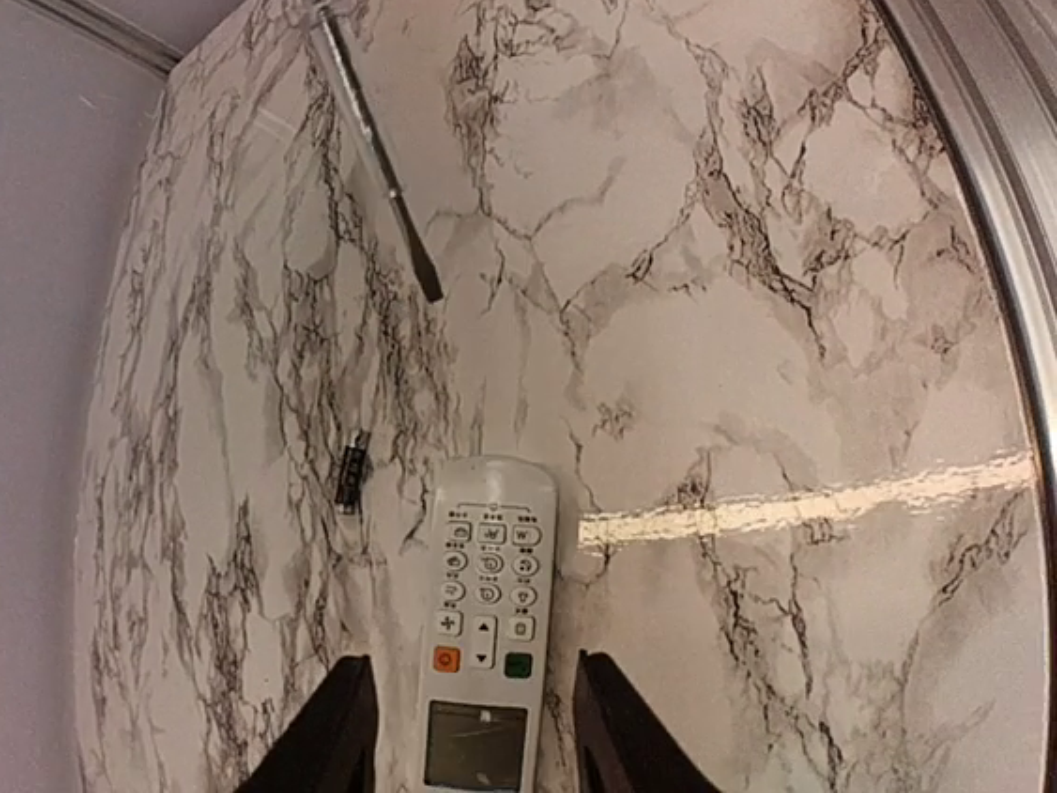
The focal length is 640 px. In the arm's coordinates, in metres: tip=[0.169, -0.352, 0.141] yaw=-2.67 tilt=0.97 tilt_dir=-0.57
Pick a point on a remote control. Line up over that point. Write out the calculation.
Remote control: pixel (487, 617)
Spot straight below the gripper: (705, 624)
Gap right in the picture ≈ -0.073 m
Gap up in the picture ≈ 0.007 m
Picture right, in the arm's axes = (cos(yaw), sin(yaw)) = (cos(-2.67), sin(-2.67)) = (-0.891, -0.454)
Picture up, in the arm's axes = (-sin(yaw), cos(yaw)) = (0.454, -0.891)
Move = gap right × picture right + gap up × picture up = -0.073 × (-0.891, -0.454) + 0.007 × (0.454, -0.891) = (0.068, 0.027) m
Target = tip + move = (0.169, -0.352) + (0.068, 0.027) = (0.237, -0.325) m
Length of the move = √(0.068² + 0.027²) = 0.073 m
Lined up before the move (within 0.02 m)? 0.073 ≥ 0.02, so no
